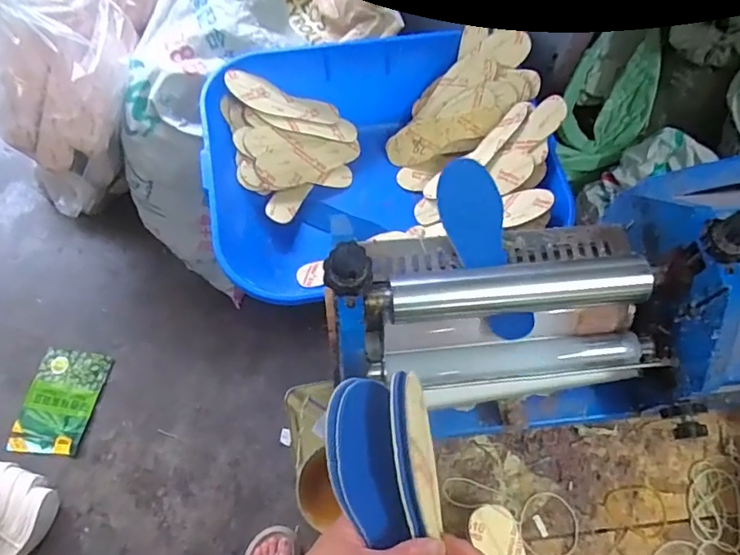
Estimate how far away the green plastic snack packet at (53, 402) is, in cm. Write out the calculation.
Edges: (82, 351), (38, 454)
Actual size ~ 28.0 cm
Apparent size = sqrt((82 - 38)**2 + (454 - 351)**2) = 112 px
Focal length ~ 530 px
Distance from the camera = focal length * actual size / apparent size = 530 * 28.0 / 112 = 132.5 cm
